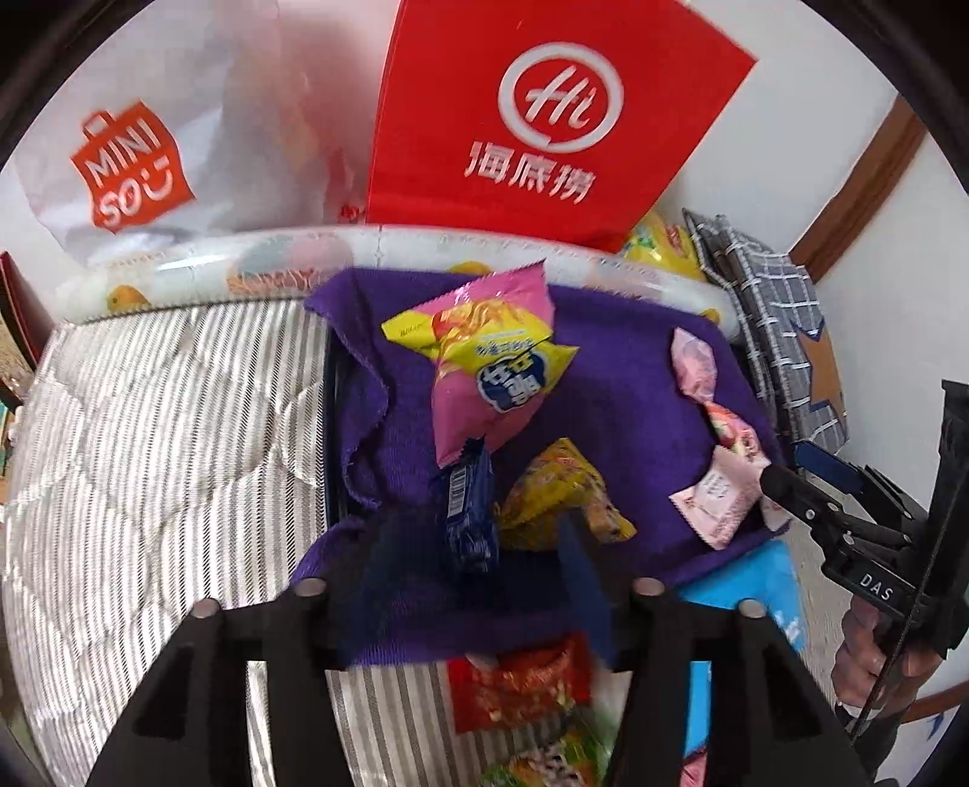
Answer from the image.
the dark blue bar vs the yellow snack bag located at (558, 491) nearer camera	The dark blue bar.
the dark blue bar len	5.1 centimeters.
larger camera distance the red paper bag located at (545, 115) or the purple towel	The purple towel.
